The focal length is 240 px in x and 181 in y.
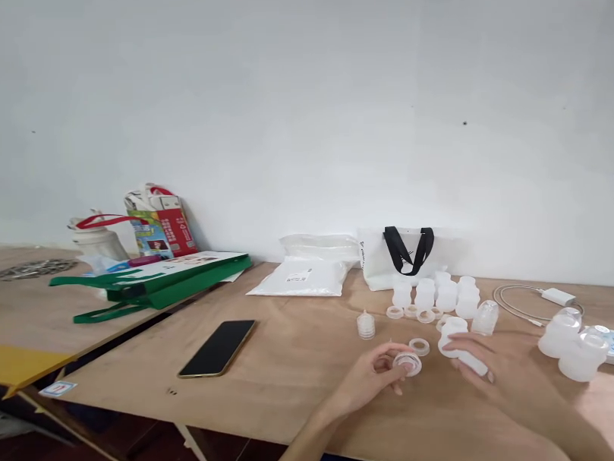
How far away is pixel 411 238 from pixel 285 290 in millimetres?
410

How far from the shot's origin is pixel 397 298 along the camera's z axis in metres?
0.584

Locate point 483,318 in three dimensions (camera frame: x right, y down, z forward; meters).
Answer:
(0.351, 0.238, 0.398)

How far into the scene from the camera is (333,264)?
0.795m

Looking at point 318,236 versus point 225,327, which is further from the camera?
point 318,236

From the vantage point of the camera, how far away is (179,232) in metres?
1.041

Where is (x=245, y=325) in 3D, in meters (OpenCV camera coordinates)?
(-0.141, 0.302, 0.631)

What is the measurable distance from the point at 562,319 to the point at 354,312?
452 millimetres

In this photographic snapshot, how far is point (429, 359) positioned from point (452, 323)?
0.113 m

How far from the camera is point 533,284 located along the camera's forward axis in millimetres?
567

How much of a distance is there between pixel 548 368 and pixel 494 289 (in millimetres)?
312

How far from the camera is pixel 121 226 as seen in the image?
43.67 inches

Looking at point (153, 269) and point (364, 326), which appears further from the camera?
point (153, 269)

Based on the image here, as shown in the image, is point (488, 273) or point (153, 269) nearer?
point (488, 273)

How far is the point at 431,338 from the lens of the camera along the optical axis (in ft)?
1.457

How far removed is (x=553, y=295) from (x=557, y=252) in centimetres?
16.4

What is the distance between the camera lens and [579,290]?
50.0 cm

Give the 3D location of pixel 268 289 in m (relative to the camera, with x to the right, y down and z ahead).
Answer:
(-0.103, 0.230, 0.759)

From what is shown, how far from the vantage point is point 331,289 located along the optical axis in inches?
26.40

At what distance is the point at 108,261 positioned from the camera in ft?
3.354

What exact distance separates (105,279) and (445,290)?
90.7cm
